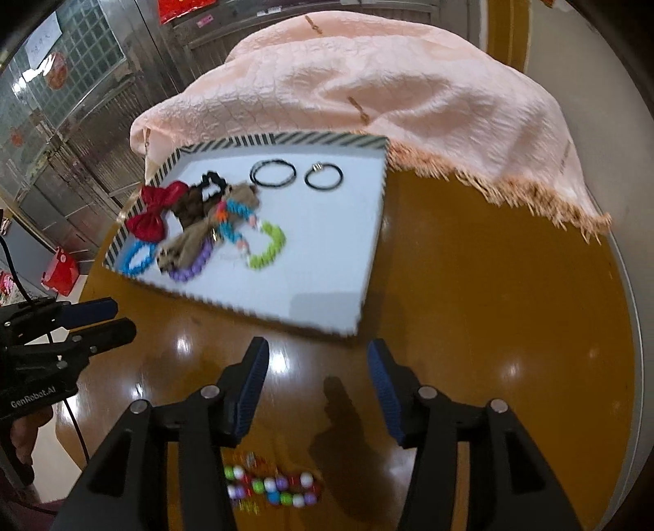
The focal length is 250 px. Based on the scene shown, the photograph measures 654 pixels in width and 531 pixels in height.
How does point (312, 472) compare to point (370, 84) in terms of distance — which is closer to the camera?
point (312, 472)

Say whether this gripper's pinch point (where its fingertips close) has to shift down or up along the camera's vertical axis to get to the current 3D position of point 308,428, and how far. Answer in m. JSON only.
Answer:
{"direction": "down", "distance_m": 0.078}

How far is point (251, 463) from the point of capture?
153 millimetres

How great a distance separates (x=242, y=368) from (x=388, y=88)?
33.3 centimetres

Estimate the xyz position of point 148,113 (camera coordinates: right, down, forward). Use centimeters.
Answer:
(-30.9, -30.6, 30.8)

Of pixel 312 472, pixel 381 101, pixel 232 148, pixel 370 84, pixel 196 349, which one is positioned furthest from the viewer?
pixel 232 148

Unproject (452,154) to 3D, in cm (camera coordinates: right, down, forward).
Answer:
(17.6, -16.0, 25.9)

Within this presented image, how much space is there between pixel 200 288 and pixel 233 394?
189mm

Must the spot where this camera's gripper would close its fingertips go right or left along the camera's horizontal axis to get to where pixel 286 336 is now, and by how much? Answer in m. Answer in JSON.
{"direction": "left", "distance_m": 0.026}

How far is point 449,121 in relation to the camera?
0.742 feet

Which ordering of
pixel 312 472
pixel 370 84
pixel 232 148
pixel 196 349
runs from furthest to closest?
pixel 232 148
pixel 370 84
pixel 196 349
pixel 312 472

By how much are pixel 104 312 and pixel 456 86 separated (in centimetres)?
40.6

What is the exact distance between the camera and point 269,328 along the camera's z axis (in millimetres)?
209

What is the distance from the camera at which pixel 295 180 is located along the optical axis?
0.925 ft

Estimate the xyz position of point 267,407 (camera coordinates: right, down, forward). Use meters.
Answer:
(-0.039, 0.103, 0.179)

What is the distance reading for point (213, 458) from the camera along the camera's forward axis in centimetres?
4.8

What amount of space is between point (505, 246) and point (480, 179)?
3.81 inches

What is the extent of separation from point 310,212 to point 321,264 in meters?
0.07

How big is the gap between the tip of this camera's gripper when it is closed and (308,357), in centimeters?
7.0

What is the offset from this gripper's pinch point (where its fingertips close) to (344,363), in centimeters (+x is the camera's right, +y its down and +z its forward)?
(2.1, 2.9, 5.7)

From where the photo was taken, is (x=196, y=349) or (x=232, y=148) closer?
(x=196, y=349)

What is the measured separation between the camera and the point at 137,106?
1.708 feet

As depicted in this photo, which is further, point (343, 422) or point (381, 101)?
point (381, 101)

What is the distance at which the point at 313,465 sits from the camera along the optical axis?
0.15 meters

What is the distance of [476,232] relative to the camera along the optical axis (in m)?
0.22

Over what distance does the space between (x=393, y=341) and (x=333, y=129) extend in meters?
0.30

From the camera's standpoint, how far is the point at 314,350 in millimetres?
195
